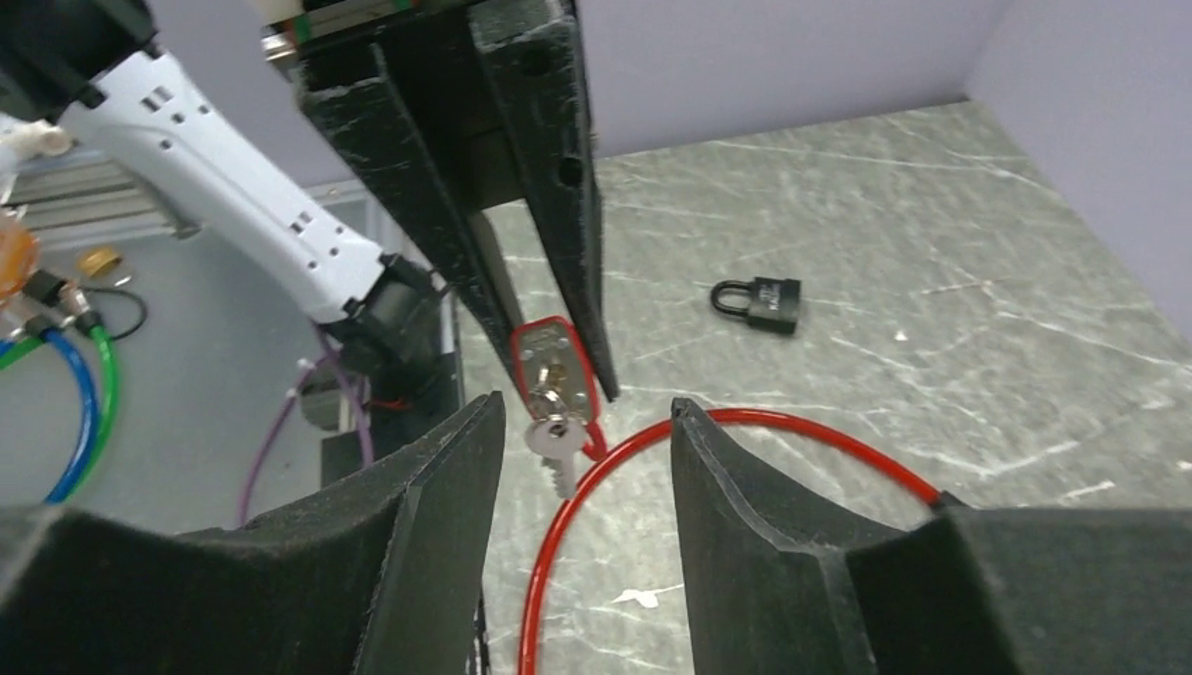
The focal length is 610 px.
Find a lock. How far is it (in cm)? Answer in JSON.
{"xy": [772, 310], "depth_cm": 59.9}
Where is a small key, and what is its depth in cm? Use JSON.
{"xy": [557, 435], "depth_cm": 17.0}
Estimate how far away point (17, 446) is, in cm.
56.2
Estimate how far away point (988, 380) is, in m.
0.58
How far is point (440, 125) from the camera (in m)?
0.17
